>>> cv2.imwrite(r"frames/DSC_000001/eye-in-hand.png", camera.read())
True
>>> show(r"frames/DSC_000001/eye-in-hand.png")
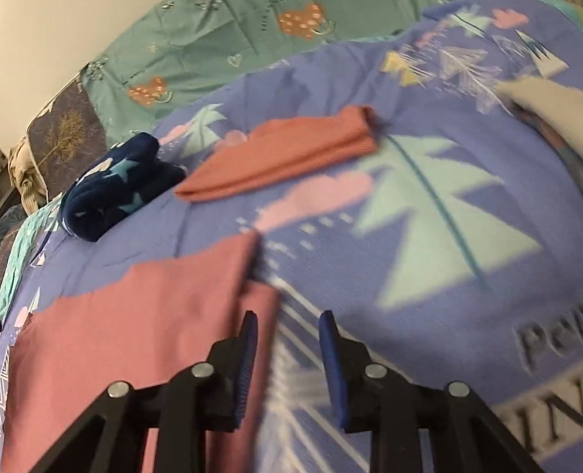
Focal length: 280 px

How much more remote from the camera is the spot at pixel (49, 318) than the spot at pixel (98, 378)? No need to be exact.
96 mm
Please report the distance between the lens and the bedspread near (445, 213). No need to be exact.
136 mm
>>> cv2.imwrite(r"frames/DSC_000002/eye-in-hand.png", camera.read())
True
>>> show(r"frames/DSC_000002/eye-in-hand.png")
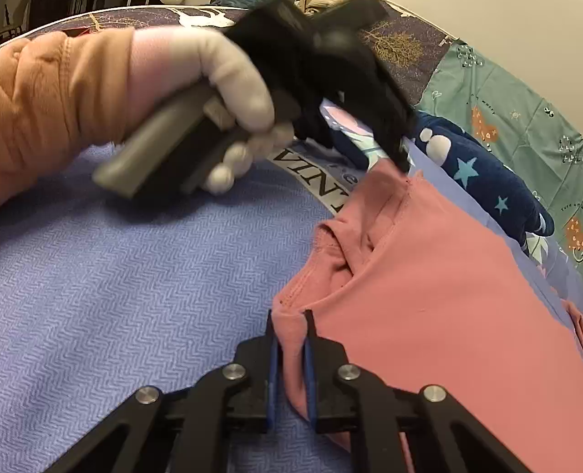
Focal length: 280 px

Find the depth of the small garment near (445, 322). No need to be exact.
140 mm
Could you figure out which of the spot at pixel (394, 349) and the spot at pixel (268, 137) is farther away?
The spot at pixel (268, 137)
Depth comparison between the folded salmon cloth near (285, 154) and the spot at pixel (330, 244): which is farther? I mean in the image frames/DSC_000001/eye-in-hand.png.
The folded salmon cloth near (285, 154)
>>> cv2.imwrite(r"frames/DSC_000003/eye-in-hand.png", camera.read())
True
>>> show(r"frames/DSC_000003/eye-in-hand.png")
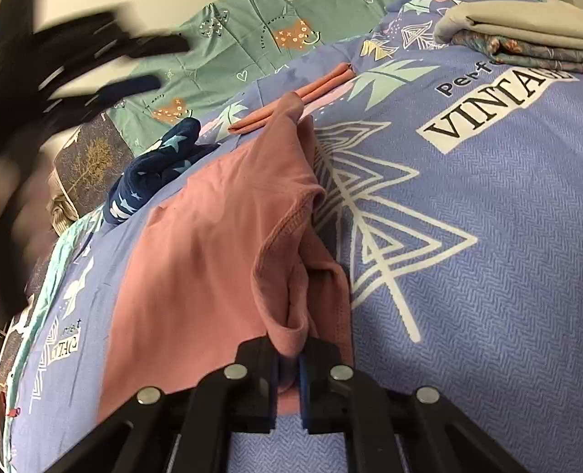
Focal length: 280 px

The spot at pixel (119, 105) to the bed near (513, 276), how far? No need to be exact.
1448 mm
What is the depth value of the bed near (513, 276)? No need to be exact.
92 mm
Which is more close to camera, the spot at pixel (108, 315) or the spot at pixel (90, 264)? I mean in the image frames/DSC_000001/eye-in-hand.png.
The spot at pixel (108, 315)
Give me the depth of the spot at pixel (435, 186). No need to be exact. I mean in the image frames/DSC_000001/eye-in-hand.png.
152 mm
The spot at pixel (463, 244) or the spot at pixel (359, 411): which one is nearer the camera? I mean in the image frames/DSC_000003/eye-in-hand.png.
The spot at pixel (359, 411)
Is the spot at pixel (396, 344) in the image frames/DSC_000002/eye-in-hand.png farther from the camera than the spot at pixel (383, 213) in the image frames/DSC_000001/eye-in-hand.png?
No
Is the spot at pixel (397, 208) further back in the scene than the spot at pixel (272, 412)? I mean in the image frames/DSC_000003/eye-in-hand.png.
Yes
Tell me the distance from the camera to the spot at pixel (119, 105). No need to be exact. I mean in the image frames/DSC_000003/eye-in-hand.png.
1027 mm
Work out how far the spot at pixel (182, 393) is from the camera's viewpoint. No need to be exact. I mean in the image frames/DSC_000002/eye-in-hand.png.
68 mm
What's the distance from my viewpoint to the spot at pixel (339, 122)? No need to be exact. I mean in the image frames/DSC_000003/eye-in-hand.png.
235 mm
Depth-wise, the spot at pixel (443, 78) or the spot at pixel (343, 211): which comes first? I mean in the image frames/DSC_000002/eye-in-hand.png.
The spot at pixel (343, 211)
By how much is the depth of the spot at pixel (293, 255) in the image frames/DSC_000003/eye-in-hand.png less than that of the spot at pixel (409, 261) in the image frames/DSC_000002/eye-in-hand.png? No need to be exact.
35 mm
